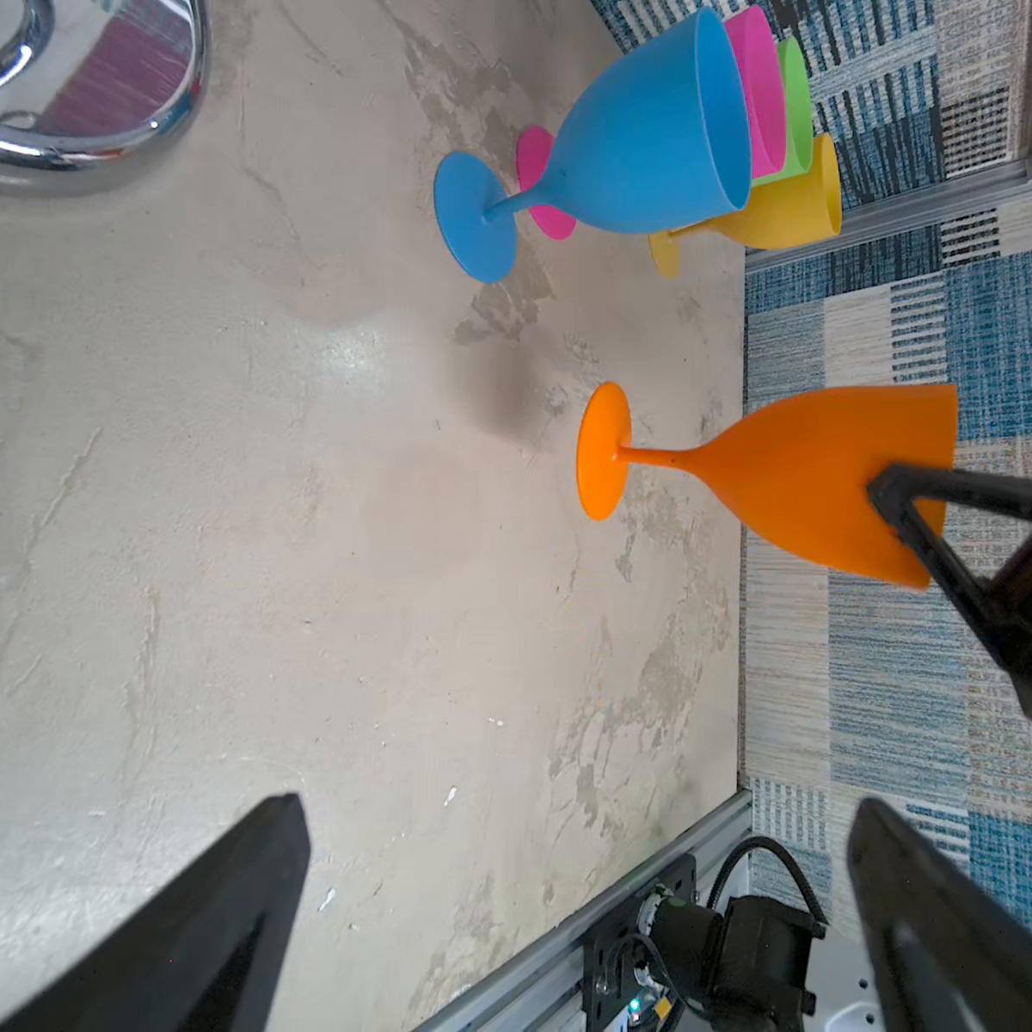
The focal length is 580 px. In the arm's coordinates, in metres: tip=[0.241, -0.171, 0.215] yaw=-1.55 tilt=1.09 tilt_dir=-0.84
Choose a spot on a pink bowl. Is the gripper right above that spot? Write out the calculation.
Pink bowl: pixel (764, 101)
Spot straight below the gripper: (97, 704)
Offset right in the picture ≈ 0.274 m
Offset up in the picture ≈ 0.338 m
Picture right, in the arm's axes = (cos(yaw), sin(yaw)) = (cos(-1.55), sin(-1.55)) = (0.021, -1.000)
Picture up, in the arm's axes = (-sin(yaw), cos(yaw)) = (1.000, 0.021)
Move = offset right × picture right + offset up × picture up = 0.274 × (0.021, -1.000) + 0.338 × (1.000, 0.021) = (0.344, -0.267) m
Target = tip + move = (0.241, -0.171) + (0.344, -0.267) = (0.585, -0.438) m
Length of the move = √(0.344² + (-0.267)²) = 0.435 m
Lined up (within 0.02 m)? 0.435 ≥ 0.02, so no
